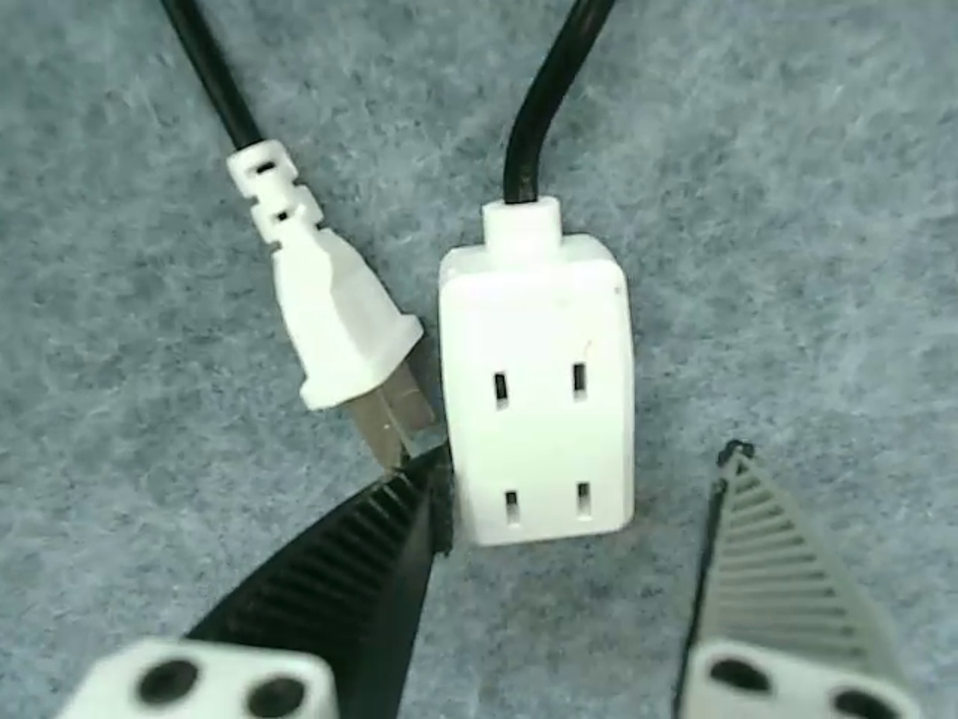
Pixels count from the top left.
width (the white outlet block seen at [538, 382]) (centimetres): 3
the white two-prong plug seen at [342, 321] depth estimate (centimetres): 10
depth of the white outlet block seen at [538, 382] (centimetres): 10
